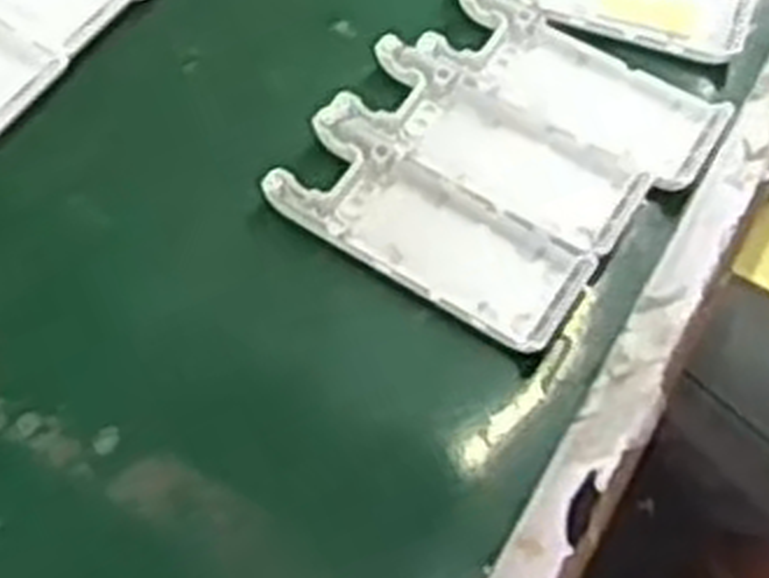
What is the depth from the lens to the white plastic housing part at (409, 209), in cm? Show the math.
Edge pixels: (278, 168), (547, 348)
Actual span across the view ≈ 10.5 cm
Apparent span = √((547 − 278)² + (348 − 168)²) = 324 px
Focal length ≈ 1430 px
Depth = focal length × actual span ÷ apparent span = 1430 × 10.5 ÷ 324 = 46.3 cm
